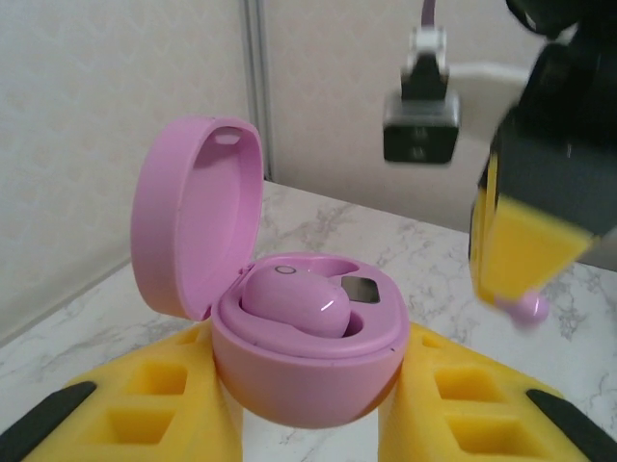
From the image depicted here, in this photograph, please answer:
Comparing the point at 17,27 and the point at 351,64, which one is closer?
the point at 17,27

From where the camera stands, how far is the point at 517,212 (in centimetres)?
14.5

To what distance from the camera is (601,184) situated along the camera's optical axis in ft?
0.472

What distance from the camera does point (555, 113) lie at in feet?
0.533

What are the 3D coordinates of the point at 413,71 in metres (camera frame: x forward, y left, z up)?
(0.198, -0.056, 0.084)

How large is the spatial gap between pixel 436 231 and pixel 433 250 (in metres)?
0.059

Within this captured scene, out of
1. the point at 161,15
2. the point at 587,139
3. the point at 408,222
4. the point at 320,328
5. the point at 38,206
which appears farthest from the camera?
the point at 408,222

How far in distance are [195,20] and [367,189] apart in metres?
0.441

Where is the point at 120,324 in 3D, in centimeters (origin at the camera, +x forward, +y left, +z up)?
(48.6, 24.3, -12.3)

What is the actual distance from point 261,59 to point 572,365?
71.1 cm

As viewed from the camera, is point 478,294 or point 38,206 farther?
point 38,206

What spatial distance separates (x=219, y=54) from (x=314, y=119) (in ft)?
0.722

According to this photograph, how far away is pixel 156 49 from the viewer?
56.4cm

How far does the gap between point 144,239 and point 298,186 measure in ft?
2.706

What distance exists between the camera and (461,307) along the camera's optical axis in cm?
50.4

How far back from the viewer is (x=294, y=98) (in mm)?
775

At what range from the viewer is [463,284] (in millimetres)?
543

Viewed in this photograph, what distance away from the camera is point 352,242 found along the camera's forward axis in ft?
2.082

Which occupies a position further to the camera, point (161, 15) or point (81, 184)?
point (161, 15)

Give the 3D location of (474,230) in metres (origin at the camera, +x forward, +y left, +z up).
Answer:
(0.200, -0.090, 0.000)

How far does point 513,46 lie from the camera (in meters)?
0.550

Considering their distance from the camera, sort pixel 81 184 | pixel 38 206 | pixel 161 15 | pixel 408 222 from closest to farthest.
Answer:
pixel 38 206 < pixel 81 184 < pixel 161 15 < pixel 408 222

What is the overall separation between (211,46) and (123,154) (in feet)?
0.832
